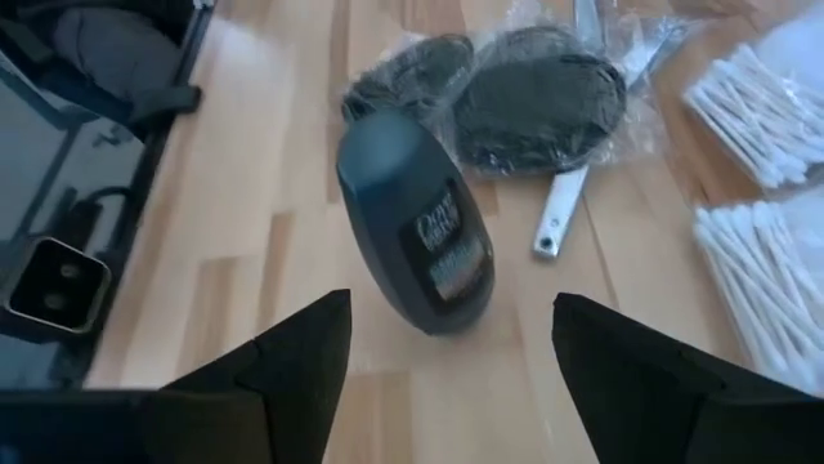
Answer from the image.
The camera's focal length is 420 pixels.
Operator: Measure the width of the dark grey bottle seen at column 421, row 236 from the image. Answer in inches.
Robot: 1.6
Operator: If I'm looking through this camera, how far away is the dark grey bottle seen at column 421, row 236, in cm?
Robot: 12.5
